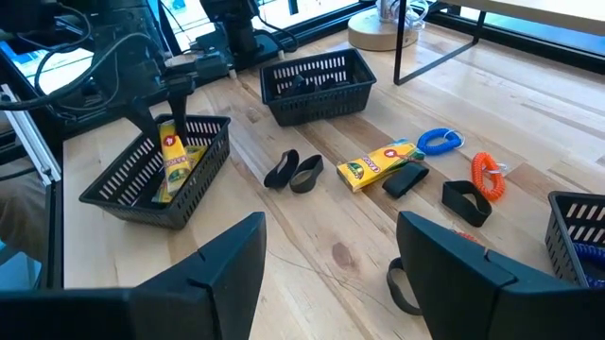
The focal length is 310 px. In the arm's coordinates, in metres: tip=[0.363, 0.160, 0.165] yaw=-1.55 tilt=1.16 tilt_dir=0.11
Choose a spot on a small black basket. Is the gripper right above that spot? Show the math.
Small black basket: pixel (577, 223)
Where the gripper would land: below the image
Offset right in the image ≈ 0.189 m
Offset up in the image ≈ 0.088 m
Image right, in the arm's axes = (cos(yaw), sin(yaw)) = (cos(-1.55), sin(-1.55)) = (0.021, -1.000)
Image up, in the arm's axes = (-sin(yaw), cos(yaw)) = (1.000, 0.021)
Move = offset right · image right + offset up · image up = 0.189 · (0.021, -1.000) + 0.088 · (1.000, 0.021) = (0.092, -0.187) m
Goal = tip + move = (0.363, 0.160) + (0.092, -0.187) = (0.455, -0.027) m
Distance to move = √(0.092² + (-0.187)²) = 0.208 m
Lined up (within 0.02 m)? 0.208 ≥ 0.02, so no
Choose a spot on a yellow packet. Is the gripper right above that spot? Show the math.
Yellow packet: pixel (364, 170)
Where the gripper would land: below the image
Offset right in the image ≈ 0.021 m
Offset up in the image ≈ 0.183 m
Image right, in the arm's axes = (cos(yaw), sin(yaw)) = (cos(-1.55), sin(-1.55)) = (0.021, -1.000)
Image up, in the arm's axes = (-sin(yaw), cos(yaw)) = (1.000, 0.021)
Move = offset right · image right + offset up · image up = 0.021 · (0.021, -1.000) + 0.183 · (1.000, 0.021) = (0.183, -0.017) m
Goal = tip + move = (0.363, 0.160) + (0.183, -0.017) = (0.546, 0.143) m
Distance to move = √(0.183² + (-0.017)²) = 0.184 m
Lined up (within 0.02 m)? 0.184 ≥ 0.02, so no
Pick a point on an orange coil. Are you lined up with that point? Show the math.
Orange coil: pixel (484, 164)
Where the gripper would land: below the image
Offset right in the image ≈ 0.155 m
Offset up in the image ≈ 0.186 m
Image right, in the arm's axes = (cos(yaw), sin(yaw)) = (cos(-1.55), sin(-1.55)) = (0.021, -1.000)
Image up, in the arm's axes = (-sin(yaw), cos(yaw)) = (1.000, 0.021)
Move = offset right · image right + offset up · image up = 0.155 · (0.021, -1.000) + 0.186 · (1.000, 0.021) = (0.189, -0.151) m
Goal = tip + move = (0.363, 0.160) + (0.189, -0.151) = (0.552, 0.009) m
Distance to move = √(0.189² + (-0.151)²) = 0.242 m
Lined up (within 0.02 m)? 0.242 ≥ 0.02, so no
